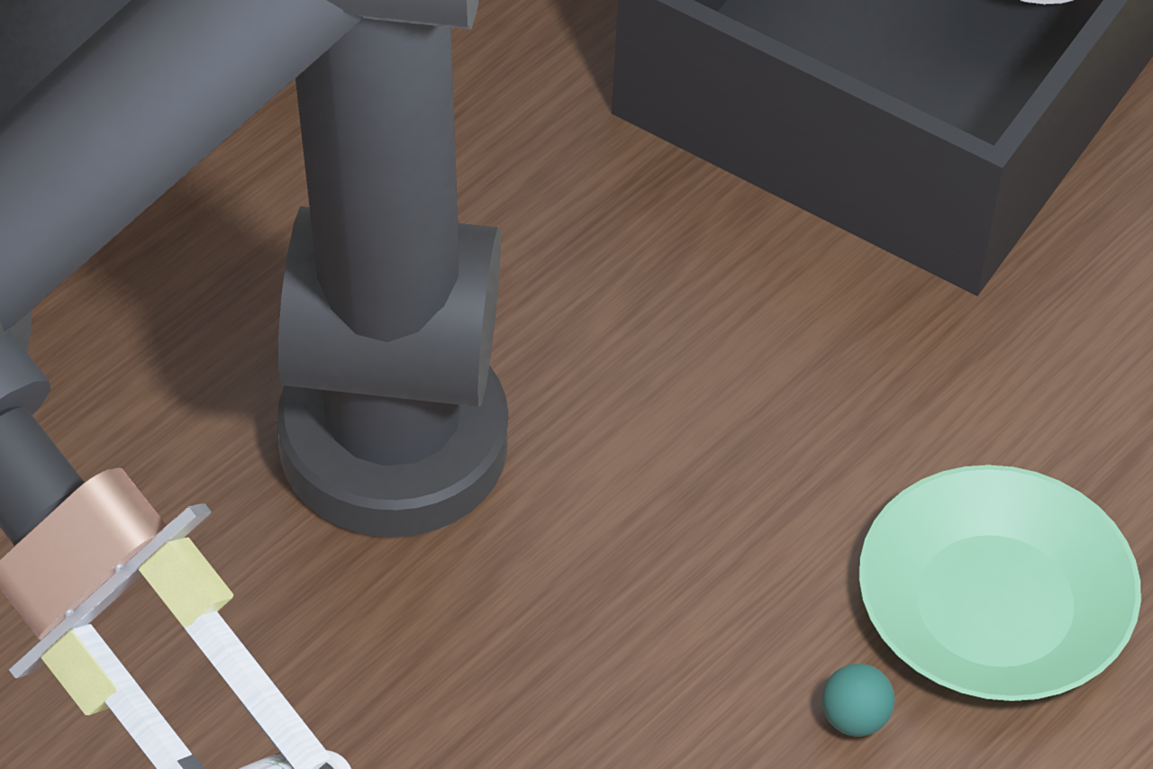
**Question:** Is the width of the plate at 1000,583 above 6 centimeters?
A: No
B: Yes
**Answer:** B

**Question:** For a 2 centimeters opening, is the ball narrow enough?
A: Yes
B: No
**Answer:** B

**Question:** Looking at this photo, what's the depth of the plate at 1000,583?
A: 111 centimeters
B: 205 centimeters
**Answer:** B

